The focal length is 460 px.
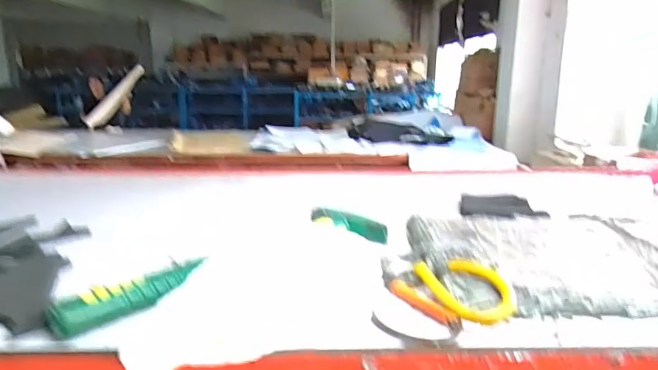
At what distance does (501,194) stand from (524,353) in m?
0.395

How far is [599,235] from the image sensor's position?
450 mm

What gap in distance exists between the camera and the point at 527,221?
0.503 meters

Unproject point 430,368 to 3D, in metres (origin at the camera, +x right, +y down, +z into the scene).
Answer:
(0.062, 0.112, 0.283)

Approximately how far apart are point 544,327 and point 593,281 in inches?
2.63

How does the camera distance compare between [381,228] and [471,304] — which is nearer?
[471,304]

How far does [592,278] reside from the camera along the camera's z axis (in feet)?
1.151

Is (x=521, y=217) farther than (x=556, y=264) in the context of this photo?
Yes

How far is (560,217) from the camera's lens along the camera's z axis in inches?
20.51

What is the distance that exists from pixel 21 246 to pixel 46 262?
79 millimetres

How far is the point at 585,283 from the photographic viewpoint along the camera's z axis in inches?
13.46

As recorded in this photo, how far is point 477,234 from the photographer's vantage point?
45.2 cm

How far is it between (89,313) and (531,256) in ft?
1.143

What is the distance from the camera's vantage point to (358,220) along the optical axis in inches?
19.00

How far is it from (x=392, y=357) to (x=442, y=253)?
0.143 m

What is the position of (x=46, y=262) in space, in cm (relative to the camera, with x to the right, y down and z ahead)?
(-24.9, 6.8, 40.7)

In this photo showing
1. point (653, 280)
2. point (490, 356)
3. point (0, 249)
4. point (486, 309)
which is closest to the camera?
point (490, 356)

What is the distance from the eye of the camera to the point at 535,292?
1.085ft

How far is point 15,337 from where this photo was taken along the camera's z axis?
0.302 m

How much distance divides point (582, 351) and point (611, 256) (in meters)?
0.151

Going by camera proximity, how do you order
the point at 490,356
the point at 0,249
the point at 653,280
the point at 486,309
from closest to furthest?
the point at 490,356
the point at 486,309
the point at 653,280
the point at 0,249

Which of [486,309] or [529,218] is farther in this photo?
[529,218]

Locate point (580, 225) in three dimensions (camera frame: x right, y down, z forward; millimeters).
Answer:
(264, 43, 484)
